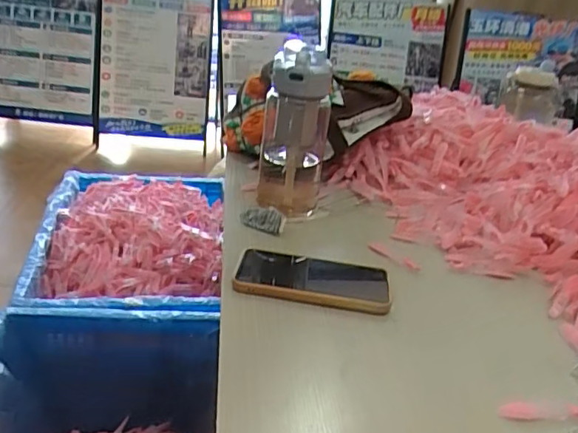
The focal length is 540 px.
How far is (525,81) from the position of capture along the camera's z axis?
1.215 m

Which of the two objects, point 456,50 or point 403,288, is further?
point 456,50

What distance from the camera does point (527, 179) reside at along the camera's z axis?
742 millimetres

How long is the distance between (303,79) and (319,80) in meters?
0.022

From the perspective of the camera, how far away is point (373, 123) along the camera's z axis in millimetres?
859

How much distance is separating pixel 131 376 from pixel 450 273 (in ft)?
2.282

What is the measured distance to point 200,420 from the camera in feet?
3.531

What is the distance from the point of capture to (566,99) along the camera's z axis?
260.4 cm

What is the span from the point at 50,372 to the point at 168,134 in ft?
6.195

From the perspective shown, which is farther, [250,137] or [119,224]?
[119,224]

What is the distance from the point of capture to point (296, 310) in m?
0.527

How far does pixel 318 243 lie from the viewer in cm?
63.3

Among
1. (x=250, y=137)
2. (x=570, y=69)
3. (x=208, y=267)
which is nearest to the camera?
(x=250, y=137)

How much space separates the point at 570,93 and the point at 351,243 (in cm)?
242.4

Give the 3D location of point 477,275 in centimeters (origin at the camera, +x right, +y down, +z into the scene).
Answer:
(21.3, 6.6, 61.6)

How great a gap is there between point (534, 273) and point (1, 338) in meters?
0.845

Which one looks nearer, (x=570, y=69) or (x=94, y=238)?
(x=94, y=238)

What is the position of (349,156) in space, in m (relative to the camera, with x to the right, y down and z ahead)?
(0.092, -0.091, 0.823)

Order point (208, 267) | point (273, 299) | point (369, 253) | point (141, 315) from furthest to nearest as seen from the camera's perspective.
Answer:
1. point (208, 267)
2. point (141, 315)
3. point (369, 253)
4. point (273, 299)

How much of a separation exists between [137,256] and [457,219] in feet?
2.396

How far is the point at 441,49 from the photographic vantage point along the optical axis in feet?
9.009

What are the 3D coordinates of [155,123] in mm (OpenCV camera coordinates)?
(-660, -459, 2694)

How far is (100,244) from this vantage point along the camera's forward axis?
3.971 ft
